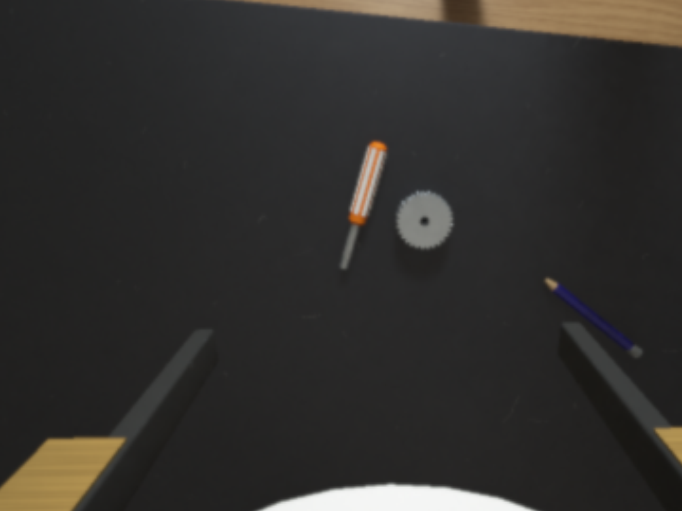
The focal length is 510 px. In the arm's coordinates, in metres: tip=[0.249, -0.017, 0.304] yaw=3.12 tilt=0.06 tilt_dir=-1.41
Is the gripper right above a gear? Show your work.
Gear: at (423, 209)
Where the gripper would land: (388, 206)
Offset right in the picture ≈ 0.030 m
Offset up in the picture ≈ -0.001 m
Picture right, in the arm's axes = (cos(yaw), sin(yaw)) = (cos(3.12), sin(3.12)) = (-1.000, 0.022)
Picture up, in the arm's axes = (-sin(yaw), cos(yaw)) = (-0.022, -1.000)
Move = offset right × picture right + offset up × picture up = 0.030 × (-1.000, 0.022) + (-0.001) × (-0.022, -1.000) = (-0.030, 0.002) m
Goal = tip + move = (0.249, -0.017) + (-0.030, 0.002) = (0.219, -0.015) m
Distance to move = √((-0.030)² + 0.002²) = 0.030 m
Lined up (within 0.02 m)? 0.030 ≥ 0.02, so no
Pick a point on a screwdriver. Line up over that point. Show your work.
Screwdriver: at (364, 195)
Where the gripper would land: (388, 206)
Offset right in the picture ≈ -0.020 m
Offset up in the picture ≈ 0.011 m
Picture right, in the arm's axes = (cos(yaw), sin(yaw)) = (cos(3.12), sin(3.12)) = (-1.000, 0.022)
Picture up, in the arm's axes = (-sin(yaw), cos(yaw)) = (-0.022, -1.000)
Move = offset right × picture right + offset up × picture up = -0.020 × (-1.000, 0.022) + 0.011 × (-0.022, -1.000) = (0.020, -0.011) m
Goal = tip + move = (0.249, -0.017) + (0.020, -0.011) = (0.269, -0.028) m
Distance to move = √(0.020² + (-0.011)²) = 0.023 m
Lined up before moving (within 0.02 m)? 0.023 ≥ 0.02, so no
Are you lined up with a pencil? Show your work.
Pencil: at (593, 318)
Where the gripper would land: (388, 206)
Offset right in the picture ≈ 0.189 m
Offset up in the picture ≈ -0.108 m
Picture right, in the arm's axes = (cos(yaw), sin(yaw)) = (cos(3.12), sin(3.12)) = (-1.000, 0.022)
Picture up, in the arm's axes = (-sin(yaw), cos(yaw)) = (-0.022, -1.000)
Move = offset right × picture right + offset up × picture up = 0.189 × (-1.000, 0.022) + (-0.108) × (-0.022, -1.000) = (-0.187, 0.112) m
Goal = tip + move = (0.249, -0.017) + (-0.187, 0.112) = (0.062, 0.095) m
Distance to move = √((-0.187)² + 0.112²) = 0.218 m
Lined up (within 0.02 m)? 0.218 ≥ 0.02, so no
